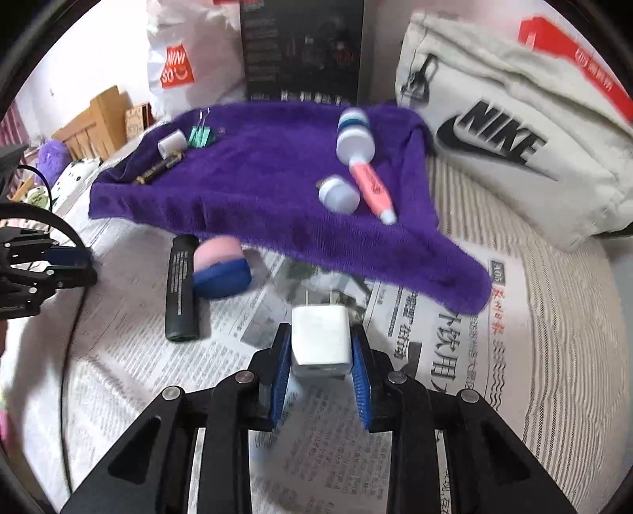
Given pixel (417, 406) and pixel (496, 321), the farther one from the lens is pixel (496, 321).
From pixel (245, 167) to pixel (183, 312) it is 15.8 cm.
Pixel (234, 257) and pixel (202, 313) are 4.0 cm apart.
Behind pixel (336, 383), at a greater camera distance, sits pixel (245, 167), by 10.6 cm.
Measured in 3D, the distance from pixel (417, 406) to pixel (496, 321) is 10.5 cm.
